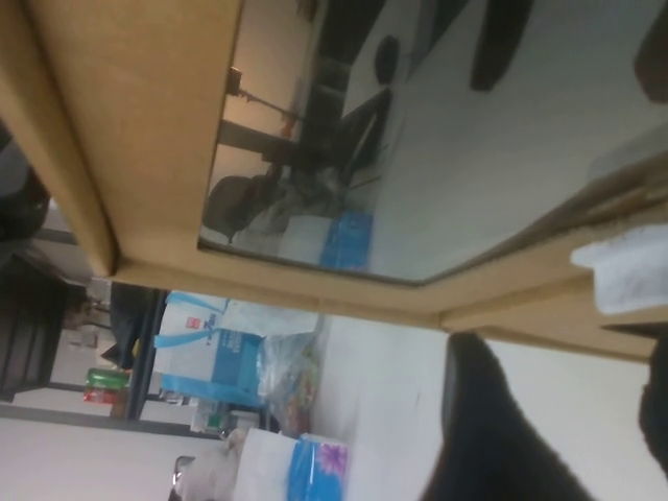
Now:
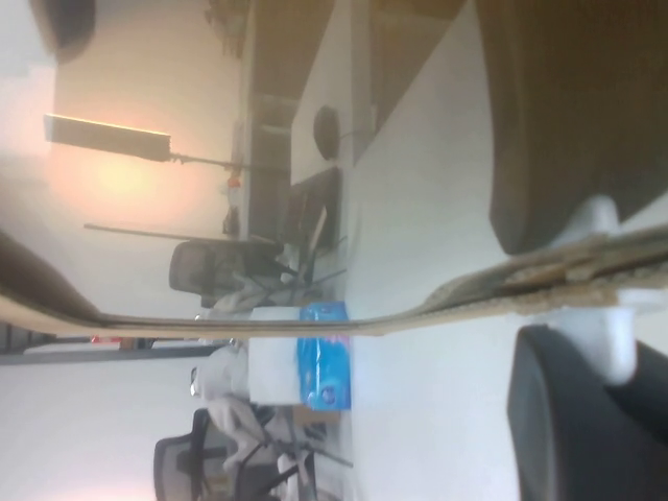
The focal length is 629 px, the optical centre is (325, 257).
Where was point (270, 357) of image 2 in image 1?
[260, 476]
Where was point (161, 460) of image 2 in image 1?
out of view
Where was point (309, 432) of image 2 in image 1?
out of view
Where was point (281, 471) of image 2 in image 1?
out of view
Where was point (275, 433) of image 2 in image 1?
out of view
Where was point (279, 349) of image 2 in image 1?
[271, 466]
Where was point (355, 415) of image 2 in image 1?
out of view
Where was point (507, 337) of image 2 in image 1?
out of view
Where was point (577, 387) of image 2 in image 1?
on the gripper
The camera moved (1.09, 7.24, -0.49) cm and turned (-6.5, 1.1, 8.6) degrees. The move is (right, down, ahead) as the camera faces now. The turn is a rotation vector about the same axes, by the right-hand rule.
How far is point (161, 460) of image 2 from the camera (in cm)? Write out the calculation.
In image 1: out of view, so can't triangulate
Depth ≈ 235.4 cm
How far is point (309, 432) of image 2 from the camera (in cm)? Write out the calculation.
In image 1: out of view, so can't triangulate
Depth ≈ 108.9 cm
